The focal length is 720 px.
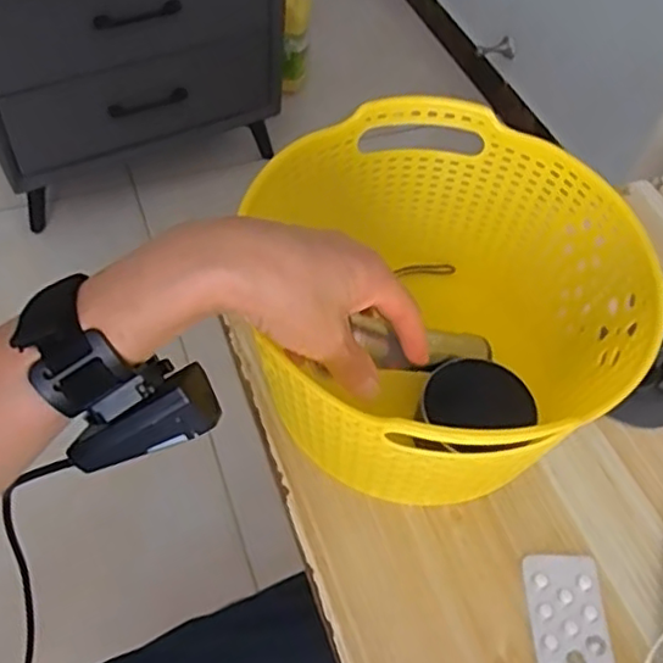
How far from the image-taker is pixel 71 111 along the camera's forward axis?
1.041 metres

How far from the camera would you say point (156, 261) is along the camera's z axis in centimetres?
30.8

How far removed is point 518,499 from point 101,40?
84.0cm

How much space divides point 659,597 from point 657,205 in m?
0.315

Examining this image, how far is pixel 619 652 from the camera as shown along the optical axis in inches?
16.13

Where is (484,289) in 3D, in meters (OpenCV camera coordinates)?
(0.114, -0.032, 0.532)

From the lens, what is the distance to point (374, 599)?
1.366ft

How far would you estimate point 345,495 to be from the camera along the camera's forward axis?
17.79 inches

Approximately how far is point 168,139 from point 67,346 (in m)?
0.920

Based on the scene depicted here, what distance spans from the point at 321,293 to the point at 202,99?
2.853 feet

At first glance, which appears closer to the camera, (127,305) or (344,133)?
(127,305)

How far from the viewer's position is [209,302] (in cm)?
31.2

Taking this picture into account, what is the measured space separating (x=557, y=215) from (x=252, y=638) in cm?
33.5

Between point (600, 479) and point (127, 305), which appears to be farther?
point (600, 479)

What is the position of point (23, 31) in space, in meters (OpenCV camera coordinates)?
(-0.399, -0.389, 0.906)

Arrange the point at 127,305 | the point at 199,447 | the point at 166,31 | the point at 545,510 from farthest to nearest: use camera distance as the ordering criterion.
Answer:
1. the point at 166,31
2. the point at 199,447
3. the point at 545,510
4. the point at 127,305

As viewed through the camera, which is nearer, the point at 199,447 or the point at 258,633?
the point at 258,633

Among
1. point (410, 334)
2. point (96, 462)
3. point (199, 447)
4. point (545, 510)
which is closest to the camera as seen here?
point (96, 462)

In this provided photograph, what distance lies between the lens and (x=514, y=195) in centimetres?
48.7

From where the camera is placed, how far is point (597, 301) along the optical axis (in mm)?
458

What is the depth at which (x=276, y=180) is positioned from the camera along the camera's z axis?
0.439 metres

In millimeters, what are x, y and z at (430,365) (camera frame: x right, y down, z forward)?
(62, 20, 451)

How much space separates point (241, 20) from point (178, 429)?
855 millimetres
